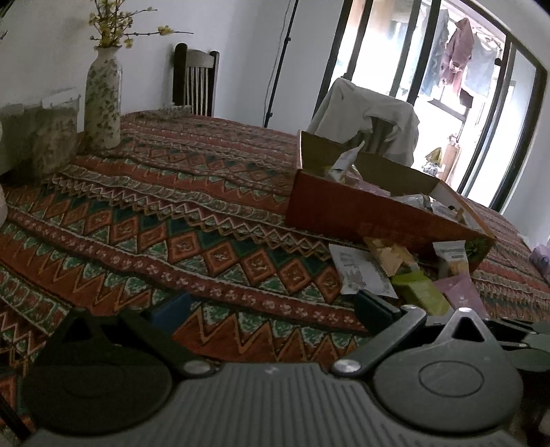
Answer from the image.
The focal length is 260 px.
closer: the white garment located at [367, 113] or the box located at [371, 209] = box
the white garment located at [367, 113] distance from the spot at pixel [243, 215] (mm) = 1106
the flowered vase located at [102, 100] or the patterned tablecloth located at [171, 213] farther away = flowered vase
foreground pick, the spot at pixel [318, 222] vs the spot at pixel [287, 26] = spot at pixel [318, 222]
the spot at pixel [130, 223] distance from viewpoint (mm) = 245
the spot at pixel [144, 60] distance from viewpoint (mm) = 550
